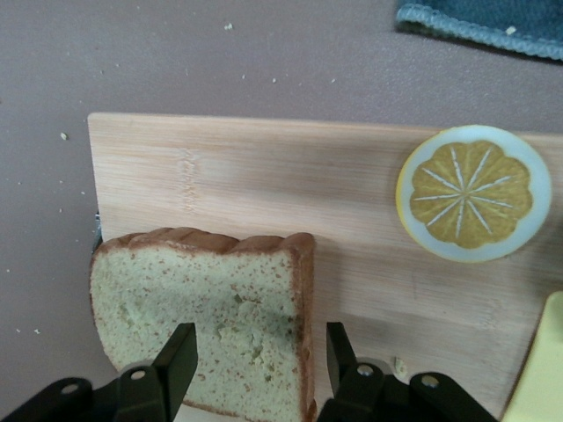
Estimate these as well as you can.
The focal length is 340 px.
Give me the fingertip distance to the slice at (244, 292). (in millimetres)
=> 23
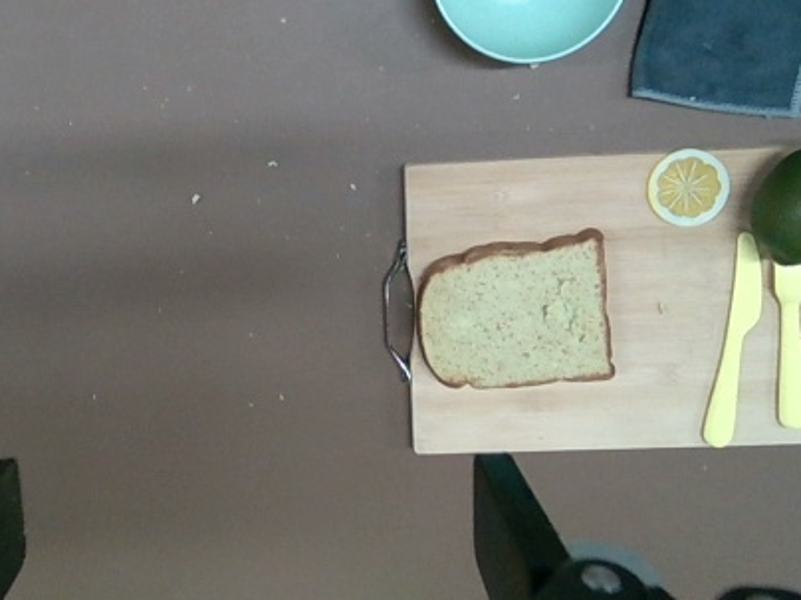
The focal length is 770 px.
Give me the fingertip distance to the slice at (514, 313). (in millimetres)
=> 442
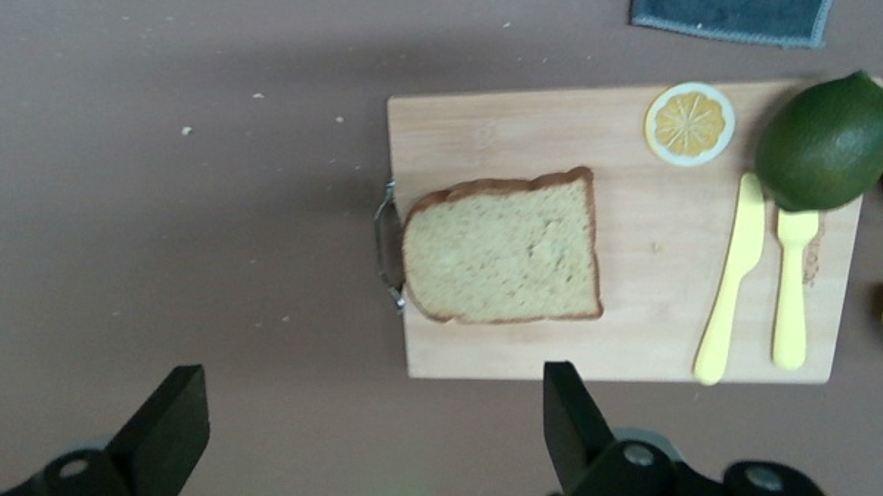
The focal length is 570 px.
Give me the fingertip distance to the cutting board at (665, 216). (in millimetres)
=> 314
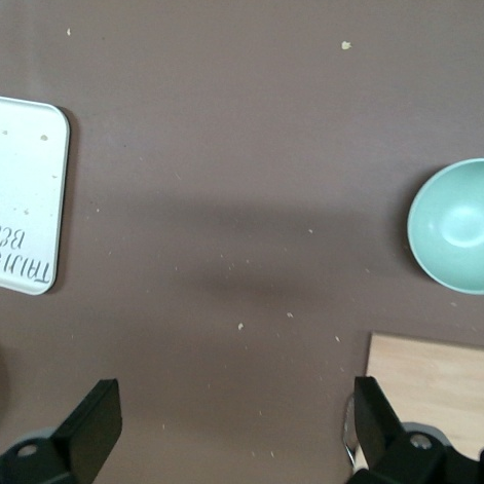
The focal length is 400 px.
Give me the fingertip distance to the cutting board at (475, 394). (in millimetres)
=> 391
